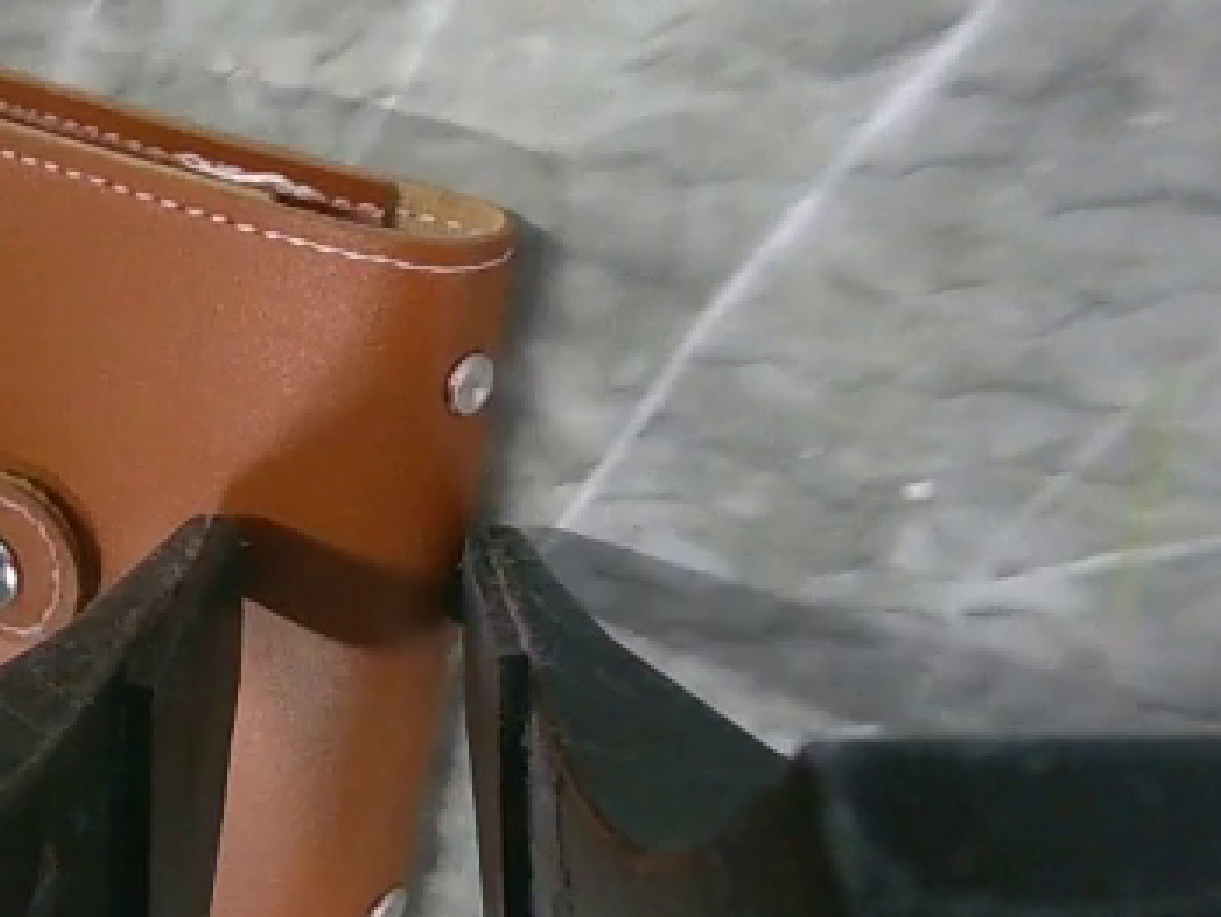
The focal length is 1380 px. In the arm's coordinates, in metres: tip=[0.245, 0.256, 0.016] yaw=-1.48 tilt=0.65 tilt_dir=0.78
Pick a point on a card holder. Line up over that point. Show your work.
Card holder: pixel (173, 358)
Where the gripper would land: (379, 534)
Offset right in the picture ≈ -0.021 m
Offset up in the picture ≈ 0.019 m
Picture right, in the arm's axes = (cos(yaw), sin(yaw)) = (cos(-1.48), sin(-1.48)) = (0.091, -0.996)
Picture up, in the arm's axes = (-sin(yaw), cos(yaw)) = (0.996, 0.091)
Move = offset right * picture right + offset up * picture up = -0.021 * (0.091, -0.996) + 0.019 * (0.996, 0.091) = (0.017, 0.023) m
Goal = tip + move = (0.245, 0.256) + (0.017, 0.023) = (0.262, 0.279) m
Length of the move = sqrt(0.017^2 + 0.023^2) = 0.029 m
Lined up to begin with (within 0.02 m)? 0.029 >= 0.02, so no
